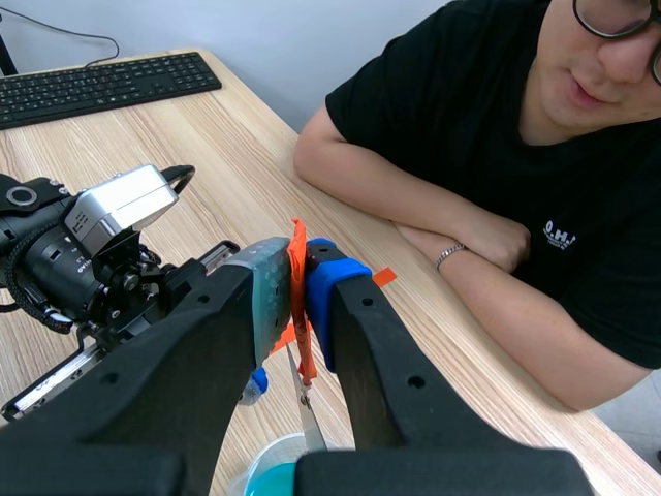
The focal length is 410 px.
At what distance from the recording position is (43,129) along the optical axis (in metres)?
0.61

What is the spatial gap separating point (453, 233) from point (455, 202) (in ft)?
0.14

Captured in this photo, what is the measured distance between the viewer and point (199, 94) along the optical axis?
741mm

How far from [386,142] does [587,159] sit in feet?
0.81

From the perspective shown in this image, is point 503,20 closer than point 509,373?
Yes

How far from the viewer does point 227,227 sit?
55.6 centimetres

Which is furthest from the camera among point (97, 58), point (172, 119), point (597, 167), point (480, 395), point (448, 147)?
point (97, 58)

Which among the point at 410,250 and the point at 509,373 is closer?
the point at 509,373

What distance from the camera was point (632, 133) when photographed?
398mm

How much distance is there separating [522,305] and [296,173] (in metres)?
0.37

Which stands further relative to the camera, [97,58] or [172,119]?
[97,58]

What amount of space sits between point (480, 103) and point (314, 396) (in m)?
0.39

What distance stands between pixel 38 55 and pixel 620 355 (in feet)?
3.87

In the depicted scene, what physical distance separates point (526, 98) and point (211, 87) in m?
0.56

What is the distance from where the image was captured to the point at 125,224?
0.19 metres

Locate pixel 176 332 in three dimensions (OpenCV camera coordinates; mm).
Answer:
(-29, 15, 72)

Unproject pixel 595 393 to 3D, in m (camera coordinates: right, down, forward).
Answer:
(0.284, 0.162, 0.438)

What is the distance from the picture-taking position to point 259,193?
1.997 feet

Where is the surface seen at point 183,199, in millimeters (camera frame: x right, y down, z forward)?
(-218, -65, 574)

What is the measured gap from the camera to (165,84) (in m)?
0.72

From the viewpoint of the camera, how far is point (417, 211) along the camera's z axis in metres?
0.55

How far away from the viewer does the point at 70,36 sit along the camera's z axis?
84.0 centimetres

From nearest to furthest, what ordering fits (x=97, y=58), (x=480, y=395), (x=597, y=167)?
(x=597, y=167)
(x=480, y=395)
(x=97, y=58)
